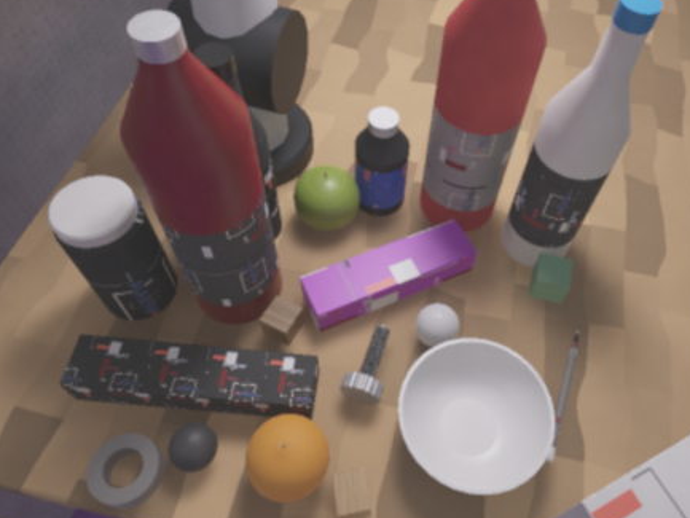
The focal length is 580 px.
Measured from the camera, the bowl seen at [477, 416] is 21.1 inches away.
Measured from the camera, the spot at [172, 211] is 17.5 inches away.
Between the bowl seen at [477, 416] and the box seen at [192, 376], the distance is 10.2 inches.
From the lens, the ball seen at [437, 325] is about 21.5 inches away.
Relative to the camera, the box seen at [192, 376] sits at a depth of 20.7 inches.
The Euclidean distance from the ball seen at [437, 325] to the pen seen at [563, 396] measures 5.4 inches.
